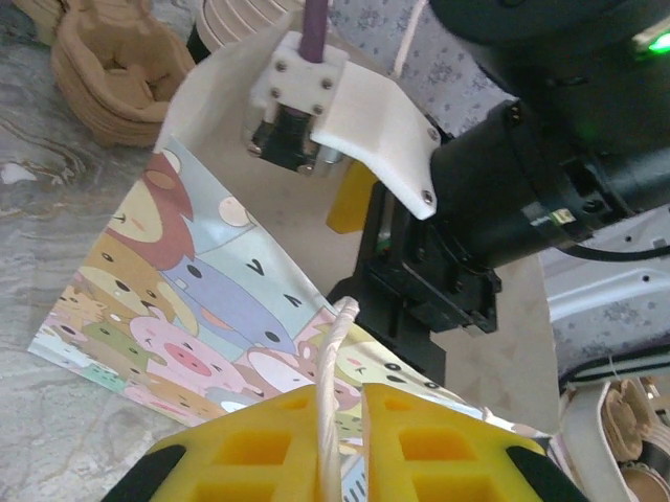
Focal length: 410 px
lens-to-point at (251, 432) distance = 7.0 centimeters
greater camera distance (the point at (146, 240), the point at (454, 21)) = The point at (146, 240)
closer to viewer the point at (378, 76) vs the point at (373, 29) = The point at (378, 76)
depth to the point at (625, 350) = 70.4 centimeters
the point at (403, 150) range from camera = 15.2 centimeters
